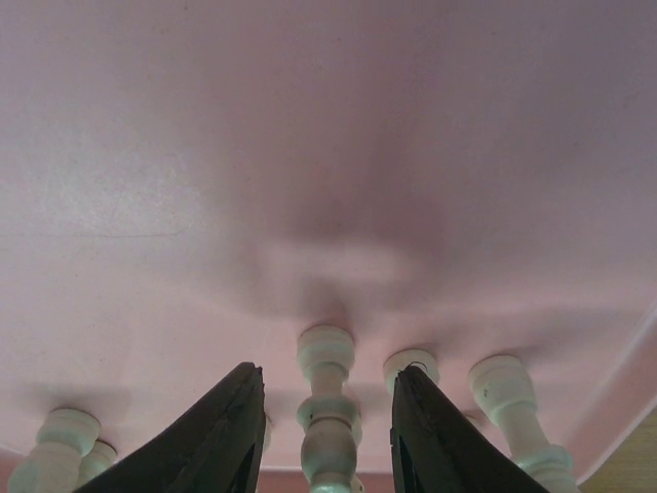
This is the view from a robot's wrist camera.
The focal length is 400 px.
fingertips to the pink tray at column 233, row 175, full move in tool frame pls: 0.022 m to the left, 0.048 m up and 0.014 m forward
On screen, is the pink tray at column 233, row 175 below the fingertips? No
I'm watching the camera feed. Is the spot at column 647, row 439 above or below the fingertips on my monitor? Below
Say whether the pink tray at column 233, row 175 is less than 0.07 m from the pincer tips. Yes
